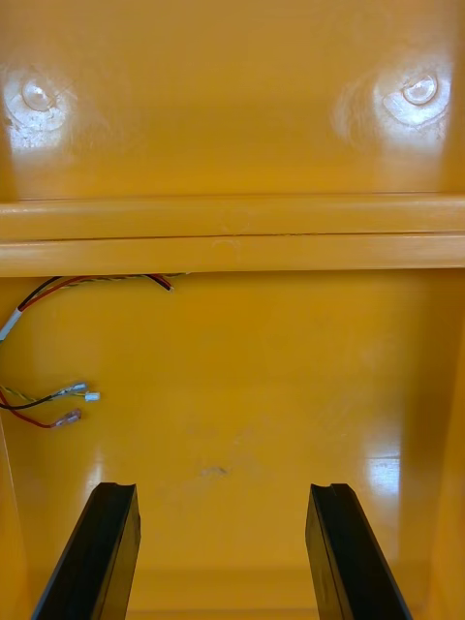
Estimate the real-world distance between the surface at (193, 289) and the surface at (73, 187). A string stretched from the surface at (193, 289) to the surface at (73, 187) would measure 9.0 cm.
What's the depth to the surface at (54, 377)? In this image, the depth of the surface at (54, 377) is roughly 24.3 cm.
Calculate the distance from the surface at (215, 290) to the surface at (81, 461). The estimated distance from the surface at (81, 461) to the surface at (215, 290) is 14.9 cm.
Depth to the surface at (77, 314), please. From where the picture was taken, the surface at (77, 314) is about 23.4 cm away.
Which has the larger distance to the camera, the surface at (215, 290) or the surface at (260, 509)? For the surface at (215, 290) versus the surface at (260, 509), the deeper object is the surface at (260, 509).
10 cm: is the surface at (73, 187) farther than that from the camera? Yes.
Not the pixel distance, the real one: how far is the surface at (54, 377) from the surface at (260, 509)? The distance from the surface at (54, 377) to the surface at (260, 509) is 16.7 cm.
